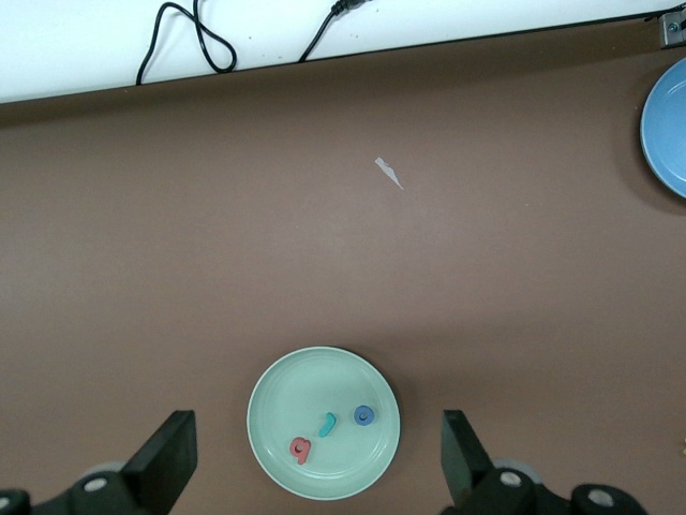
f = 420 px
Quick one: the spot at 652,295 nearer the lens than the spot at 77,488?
no

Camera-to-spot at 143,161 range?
57.9 cm

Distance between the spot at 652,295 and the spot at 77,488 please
61.9 cm

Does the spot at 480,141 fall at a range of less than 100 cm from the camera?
yes

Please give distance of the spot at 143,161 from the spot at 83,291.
20.3 cm

